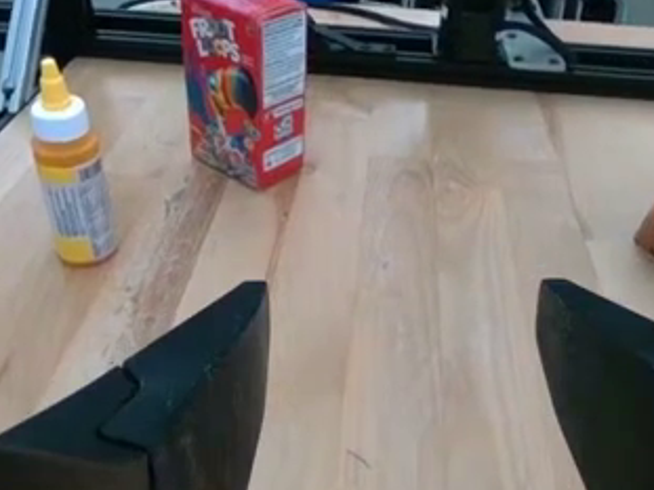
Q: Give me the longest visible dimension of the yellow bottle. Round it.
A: 11 centimetres.
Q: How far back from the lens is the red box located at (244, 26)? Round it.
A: 40 centimetres.
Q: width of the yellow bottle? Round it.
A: 3 centimetres.
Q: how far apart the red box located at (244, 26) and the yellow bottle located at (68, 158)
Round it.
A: 13 centimetres.
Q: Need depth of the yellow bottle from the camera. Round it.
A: 35 centimetres.
